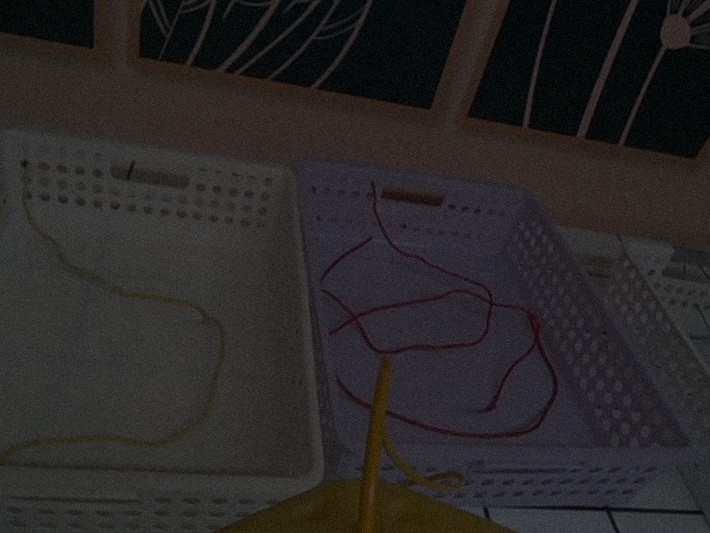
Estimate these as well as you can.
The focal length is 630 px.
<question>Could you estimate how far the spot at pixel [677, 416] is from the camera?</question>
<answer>About 43.9 centimeters</answer>
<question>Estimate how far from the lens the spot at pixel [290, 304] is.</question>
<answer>About 47.4 centimeters</answer>
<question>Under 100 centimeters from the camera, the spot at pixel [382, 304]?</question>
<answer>Yes</answer>
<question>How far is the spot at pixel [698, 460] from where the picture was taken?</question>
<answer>About 49.5 centimeters</answer>
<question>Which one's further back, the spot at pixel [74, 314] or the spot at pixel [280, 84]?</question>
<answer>The spot at pixel [280, 84]</answer>
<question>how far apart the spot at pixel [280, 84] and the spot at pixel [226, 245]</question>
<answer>About 18.5 centimeters</answer>
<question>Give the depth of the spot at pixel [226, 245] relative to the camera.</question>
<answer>About 59.7 centimeters</answer>
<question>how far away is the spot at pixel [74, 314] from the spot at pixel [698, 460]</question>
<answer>About 50.3 centimeters</answer>
